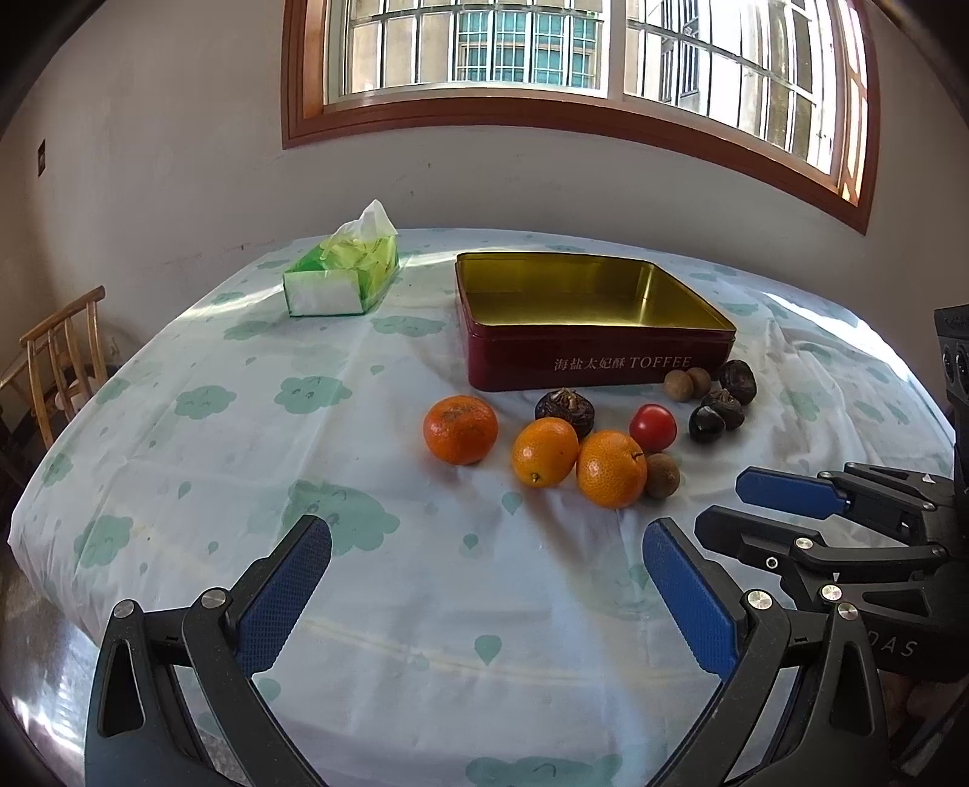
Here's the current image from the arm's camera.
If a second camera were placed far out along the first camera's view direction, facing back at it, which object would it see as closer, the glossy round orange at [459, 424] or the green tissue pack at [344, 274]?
The green tissue pack

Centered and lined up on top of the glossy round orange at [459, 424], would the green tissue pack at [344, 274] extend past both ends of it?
Yes

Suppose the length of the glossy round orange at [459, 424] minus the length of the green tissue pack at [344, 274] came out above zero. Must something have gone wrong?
Yes

